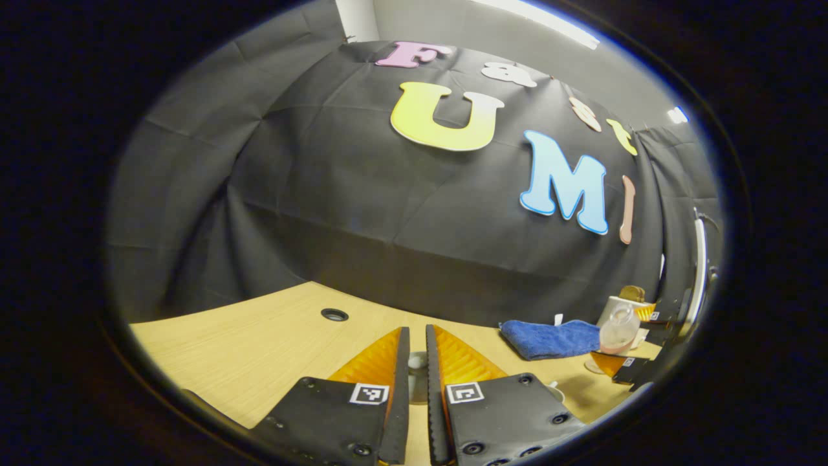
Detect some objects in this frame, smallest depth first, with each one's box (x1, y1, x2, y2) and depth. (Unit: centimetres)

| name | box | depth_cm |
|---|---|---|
| blue cloth | [500, 320, 600, 361] | 34.7 |
| blue letter M | [520, 130, 609, 235] | 51.6 |
| yellow letter U | [391, 82, 505, 151] | 53.0 |

